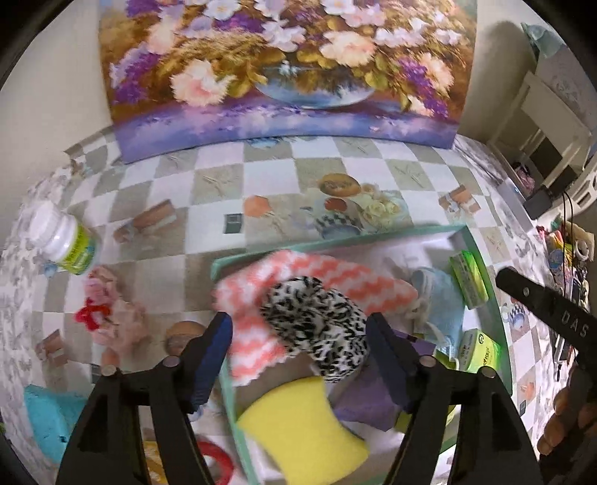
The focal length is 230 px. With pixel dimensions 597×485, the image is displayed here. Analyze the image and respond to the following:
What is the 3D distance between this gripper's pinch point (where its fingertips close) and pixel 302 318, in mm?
14

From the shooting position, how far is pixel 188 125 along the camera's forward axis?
0.260m

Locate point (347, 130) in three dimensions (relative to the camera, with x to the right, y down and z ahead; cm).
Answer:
(7.7, -19.3, 30.6)

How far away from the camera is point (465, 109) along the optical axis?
1.107ft

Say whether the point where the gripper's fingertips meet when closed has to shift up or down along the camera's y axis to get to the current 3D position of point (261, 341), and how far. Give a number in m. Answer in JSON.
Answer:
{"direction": "down", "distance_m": 0.030}

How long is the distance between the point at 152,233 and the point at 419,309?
294 millimetres

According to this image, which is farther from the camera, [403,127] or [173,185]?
[403,127]

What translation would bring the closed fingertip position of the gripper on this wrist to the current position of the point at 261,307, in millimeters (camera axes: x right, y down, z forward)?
(-26, 3, 33)

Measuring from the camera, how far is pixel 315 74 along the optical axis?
0.235 m

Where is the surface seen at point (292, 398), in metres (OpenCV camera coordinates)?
(-0.004, 0.103, 0.144)

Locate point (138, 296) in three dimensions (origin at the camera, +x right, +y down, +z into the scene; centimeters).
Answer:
(-16.9, 4.2, 19.8)

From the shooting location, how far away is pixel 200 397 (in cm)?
6.5

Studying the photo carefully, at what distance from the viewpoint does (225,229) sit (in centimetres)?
23.5

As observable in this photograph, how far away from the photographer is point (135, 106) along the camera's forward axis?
0.210 meters

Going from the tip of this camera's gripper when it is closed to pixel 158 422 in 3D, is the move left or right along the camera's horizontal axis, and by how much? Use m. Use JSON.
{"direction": "left", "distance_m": 0.040}

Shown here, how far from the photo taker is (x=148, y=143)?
0.856 ft

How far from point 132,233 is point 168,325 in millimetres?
128

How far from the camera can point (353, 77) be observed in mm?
241

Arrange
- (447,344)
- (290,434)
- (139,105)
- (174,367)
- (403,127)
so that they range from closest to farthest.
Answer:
(174,367)
(290,434)
(447,344)
(139,105)
(403,127)

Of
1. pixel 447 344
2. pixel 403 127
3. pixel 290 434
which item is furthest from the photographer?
pixel 403 127

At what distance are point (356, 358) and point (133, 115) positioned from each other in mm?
402

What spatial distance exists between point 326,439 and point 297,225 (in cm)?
20.5

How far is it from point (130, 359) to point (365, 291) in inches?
9.36

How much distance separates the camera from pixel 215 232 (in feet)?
0.763

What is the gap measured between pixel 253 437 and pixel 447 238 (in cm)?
29.9

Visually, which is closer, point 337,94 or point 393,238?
point 393,238

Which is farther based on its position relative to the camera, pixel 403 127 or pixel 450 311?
pixel 403 127
